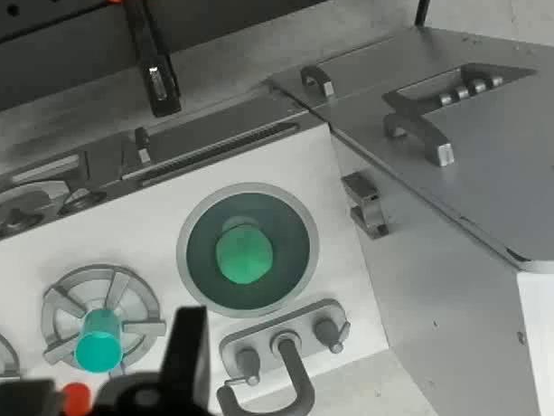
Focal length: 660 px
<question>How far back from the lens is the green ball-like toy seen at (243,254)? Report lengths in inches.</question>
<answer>29.7 inches</answer>
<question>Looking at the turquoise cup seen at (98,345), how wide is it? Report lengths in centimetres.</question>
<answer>4.4 centimetres</answer>
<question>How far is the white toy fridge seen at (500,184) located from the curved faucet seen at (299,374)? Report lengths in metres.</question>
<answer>0.327 metres</answer>
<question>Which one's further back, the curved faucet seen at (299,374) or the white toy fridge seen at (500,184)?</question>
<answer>The curved faucet</answer>
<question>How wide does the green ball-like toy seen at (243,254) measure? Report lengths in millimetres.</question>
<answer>66 millimetres</answer>
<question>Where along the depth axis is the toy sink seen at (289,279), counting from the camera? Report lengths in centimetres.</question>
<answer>76.7 centimetres</answer>
